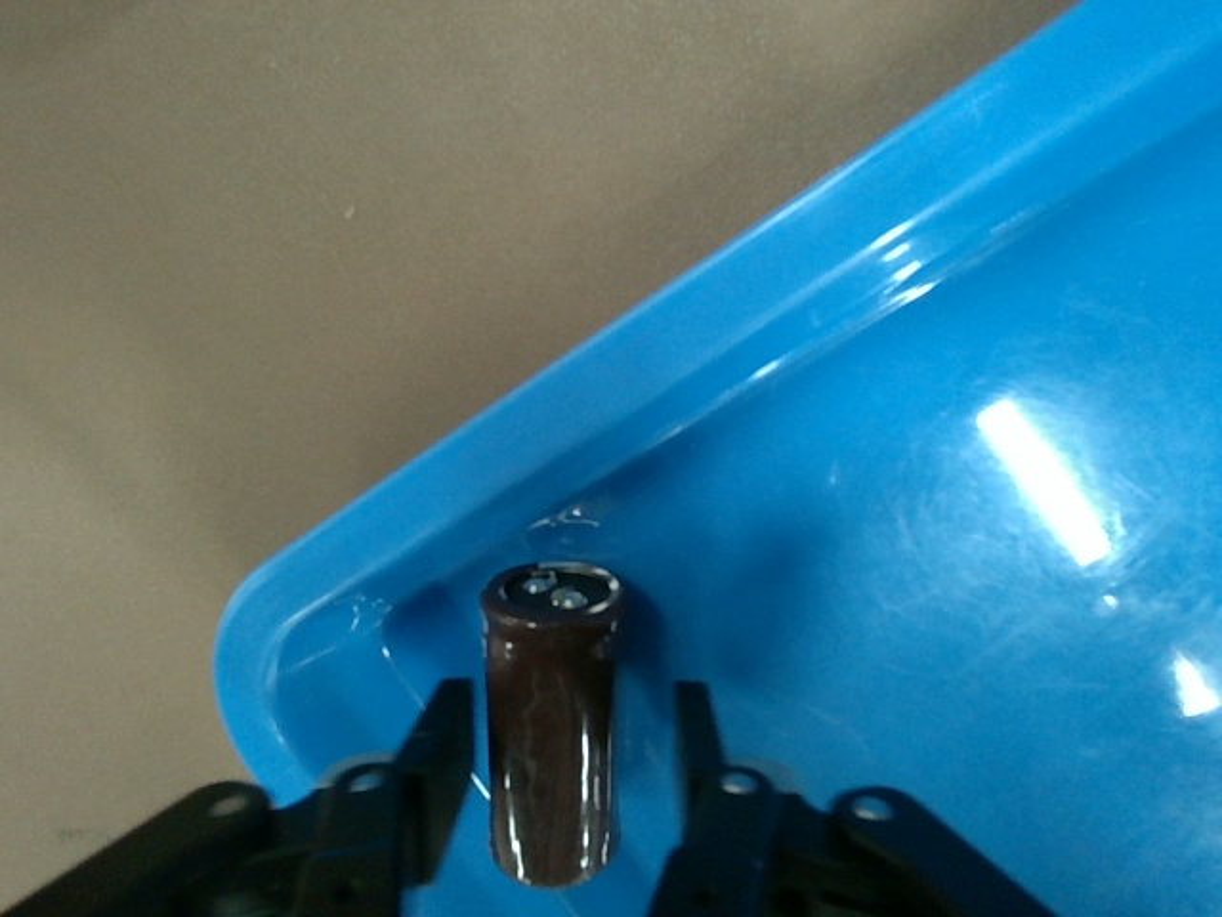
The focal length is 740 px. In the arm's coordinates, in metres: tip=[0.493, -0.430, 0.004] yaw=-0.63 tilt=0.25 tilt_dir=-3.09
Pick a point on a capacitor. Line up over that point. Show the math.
Capacitor: pixel (550, 717)
Going straight down, the gripper lands at: (570, 746)
Gap right in the picture ≈ 0.002 m
Gap up in the picture ≈ 0.020 m
Picture right, in the arm's axes = (cos(yaw), sin(yaw)) = (cos(-0.63), sin(-0.63)) = (0.808, -0.589)
Picture up, in the arm's axes = (-sin(yaw), cos(yaw)) = (0.589, 0.808)
Move = gap right × picture right + gap up × picture up = 0.002 × (0.808, -0.589) + 0.020 × (0.589, 0.808) = (0.013, 0.015) m
Goal = tip + move = (0.493, -0.430) + (0.013, 0.015) = (0.506, -0.415) m
Distance to move = √(0.013² + 0.015²) = 0.01985 m
Lined up to begin with (within 0.02 m)? 0.01985 < 0.02, so yes
